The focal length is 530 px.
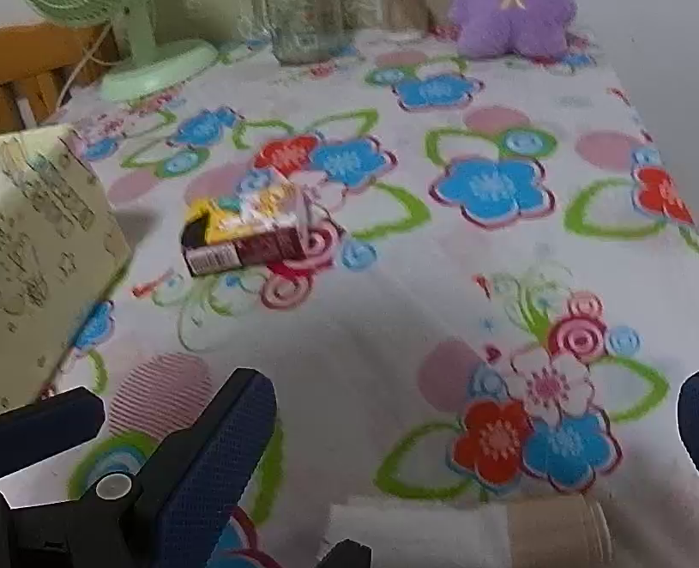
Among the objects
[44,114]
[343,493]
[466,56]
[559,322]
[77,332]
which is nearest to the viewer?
[343,493]

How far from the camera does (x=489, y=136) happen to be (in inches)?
14.94

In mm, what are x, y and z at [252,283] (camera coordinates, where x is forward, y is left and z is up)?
(298, 56, 0)

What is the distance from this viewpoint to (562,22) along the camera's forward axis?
0.48 meters

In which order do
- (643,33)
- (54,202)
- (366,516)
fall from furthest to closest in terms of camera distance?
1. (643,33)
2. (54,202)
3. (366,516)

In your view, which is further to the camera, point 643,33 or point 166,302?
point 643,33

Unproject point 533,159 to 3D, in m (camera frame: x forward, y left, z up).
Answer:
(0.347, -0.128, 0.088)

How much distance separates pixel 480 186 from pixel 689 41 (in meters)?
0.51

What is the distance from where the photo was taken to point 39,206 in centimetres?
25.2

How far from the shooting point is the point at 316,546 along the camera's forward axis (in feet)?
0.59

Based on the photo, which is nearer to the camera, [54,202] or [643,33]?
[54,202]

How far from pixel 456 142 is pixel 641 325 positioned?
0.687 feet

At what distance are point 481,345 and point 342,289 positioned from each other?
0.08m

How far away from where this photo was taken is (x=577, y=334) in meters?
0.23

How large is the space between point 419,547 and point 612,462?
0.272ft

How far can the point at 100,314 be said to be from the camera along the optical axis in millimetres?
302

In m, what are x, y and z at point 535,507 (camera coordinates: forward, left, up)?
(0.163, -0.060, -0.079)

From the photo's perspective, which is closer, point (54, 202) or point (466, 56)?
point (54, 202)

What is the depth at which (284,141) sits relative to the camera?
1.397ft

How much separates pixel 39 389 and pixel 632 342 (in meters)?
0.31

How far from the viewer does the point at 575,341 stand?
0.742 ft

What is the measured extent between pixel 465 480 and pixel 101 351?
8.14 inches

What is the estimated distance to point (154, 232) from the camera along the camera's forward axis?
35.6 cm
